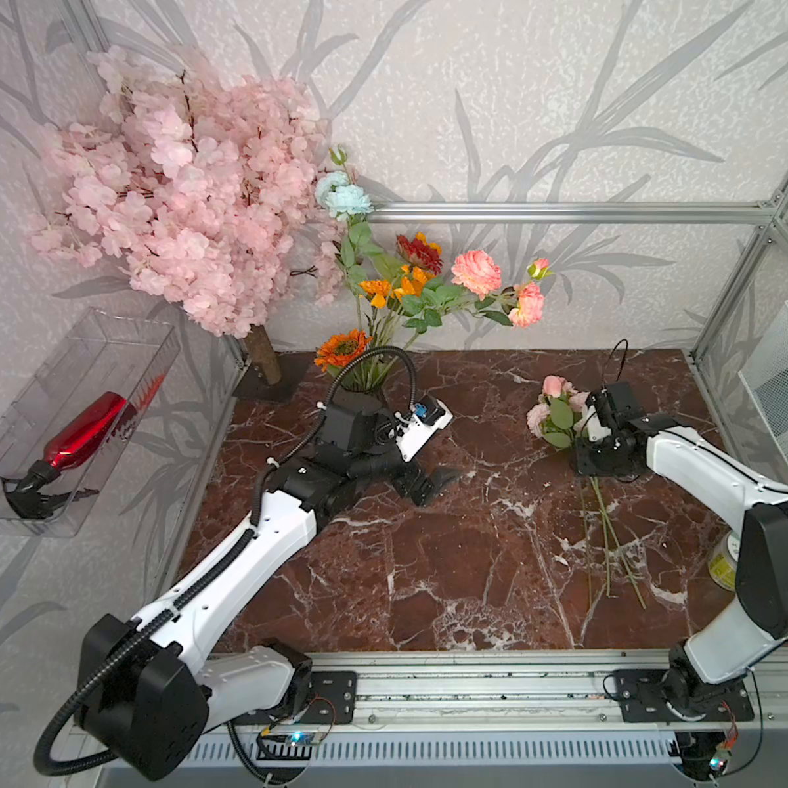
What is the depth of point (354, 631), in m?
0.817
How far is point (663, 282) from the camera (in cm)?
112.7
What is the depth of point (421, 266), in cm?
81.6
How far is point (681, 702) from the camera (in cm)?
67.6
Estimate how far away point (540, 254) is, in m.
1.067
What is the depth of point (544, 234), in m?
1.032
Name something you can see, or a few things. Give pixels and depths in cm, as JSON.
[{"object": "pink cherry blossom tree", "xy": [230, 230], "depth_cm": 80.9}]
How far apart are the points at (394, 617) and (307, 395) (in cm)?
55.7
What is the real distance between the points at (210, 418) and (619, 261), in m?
1.013
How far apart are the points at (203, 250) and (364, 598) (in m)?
0.622
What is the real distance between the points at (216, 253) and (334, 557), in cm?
55.9
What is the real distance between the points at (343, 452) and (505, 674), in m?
0.485
